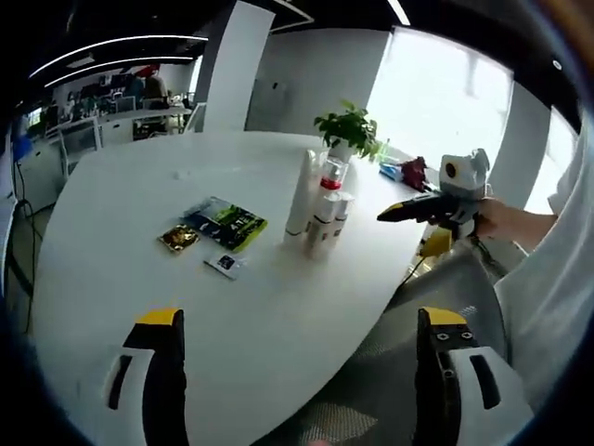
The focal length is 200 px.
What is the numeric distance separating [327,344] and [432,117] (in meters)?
2.577

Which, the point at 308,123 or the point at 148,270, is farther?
the point at 308,123

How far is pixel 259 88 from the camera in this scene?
9.940 feet

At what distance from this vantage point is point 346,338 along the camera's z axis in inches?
9.31

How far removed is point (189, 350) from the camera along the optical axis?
0.167m

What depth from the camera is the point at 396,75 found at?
5.810ft

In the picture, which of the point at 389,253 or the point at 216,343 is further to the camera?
the point at 389,253

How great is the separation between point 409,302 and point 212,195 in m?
0.498

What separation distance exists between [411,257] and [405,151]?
217.8 cm

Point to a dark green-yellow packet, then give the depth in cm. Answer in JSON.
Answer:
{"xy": [227, 223], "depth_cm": 37.2}

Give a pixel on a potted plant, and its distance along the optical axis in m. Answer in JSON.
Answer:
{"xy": [351, 128], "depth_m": 0.945}

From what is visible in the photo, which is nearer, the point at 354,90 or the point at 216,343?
the point at 216,343

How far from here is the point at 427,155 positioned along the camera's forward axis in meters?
1.927

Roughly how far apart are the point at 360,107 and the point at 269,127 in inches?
66.21

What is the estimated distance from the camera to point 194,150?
27.00 inches

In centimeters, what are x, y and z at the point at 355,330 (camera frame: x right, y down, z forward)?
(8.1, 15.8, 25.0)

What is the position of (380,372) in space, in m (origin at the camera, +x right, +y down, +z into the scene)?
(0.113, 0.212, 0.203)

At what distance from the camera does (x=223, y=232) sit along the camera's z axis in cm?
34.7

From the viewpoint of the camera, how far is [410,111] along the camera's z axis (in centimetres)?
186.7

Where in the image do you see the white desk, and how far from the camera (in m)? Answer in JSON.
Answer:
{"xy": [139, 186], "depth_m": 0.396}
